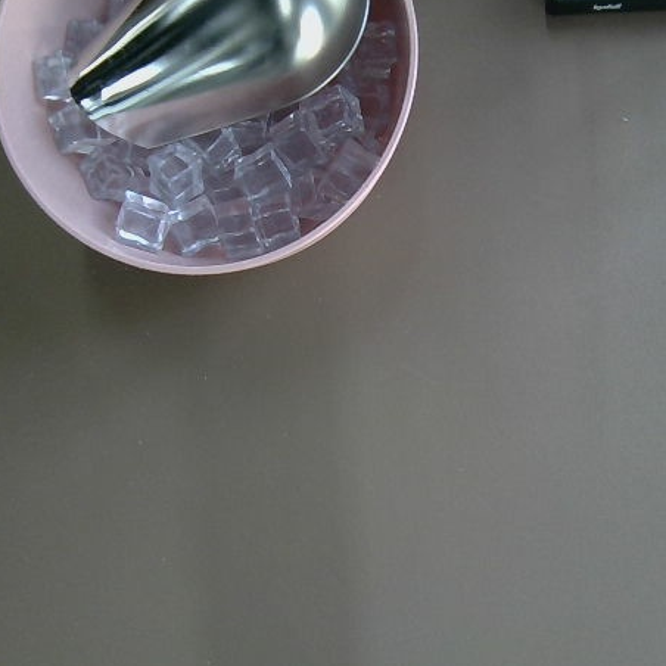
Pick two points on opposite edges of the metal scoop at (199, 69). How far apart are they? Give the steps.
True size ≈ 13.6 cm
Edges: (74, 69), (339, 69)
Apparent size = 339 - 74 = 265 px
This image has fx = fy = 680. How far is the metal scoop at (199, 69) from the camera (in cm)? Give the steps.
Distance from the camera = focal length · true size / apparent size = 680 · 13.6 / 265 = 34.9 cm
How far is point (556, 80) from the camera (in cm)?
41.1
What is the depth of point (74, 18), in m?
0.361
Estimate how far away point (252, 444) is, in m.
0.408
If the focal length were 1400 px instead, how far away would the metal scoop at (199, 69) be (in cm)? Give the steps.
Distance from the camera = focal length · true size / apparent size = 1400 · 13.6 / 265 = 71.8 cm
